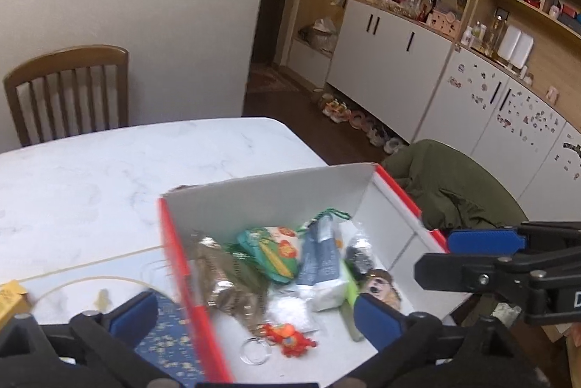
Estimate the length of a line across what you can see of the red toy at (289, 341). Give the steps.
Real span ≈ 4.9 cm
Opposite edges: (265, 324), (305, 352)
Span in the image = √((305 − 265)² + (352 − 324)²) = 49 px
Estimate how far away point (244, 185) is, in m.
0.329
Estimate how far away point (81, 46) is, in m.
0.827
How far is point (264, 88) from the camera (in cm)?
261.3
